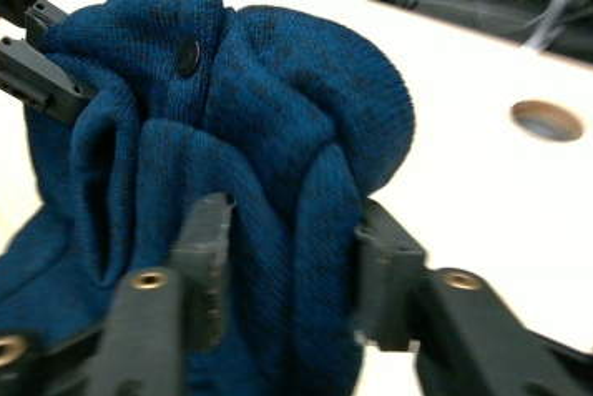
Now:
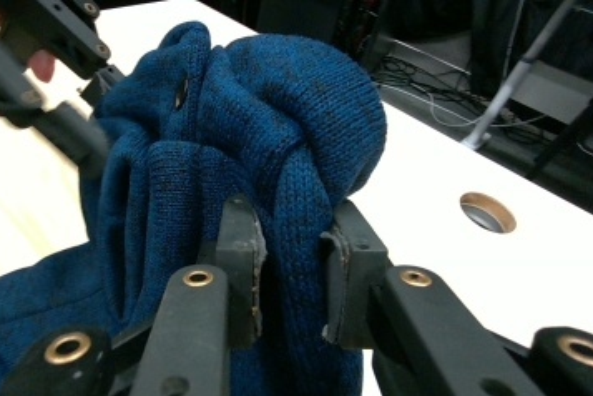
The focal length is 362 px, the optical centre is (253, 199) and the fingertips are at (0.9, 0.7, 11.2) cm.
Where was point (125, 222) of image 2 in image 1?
[109, 184]
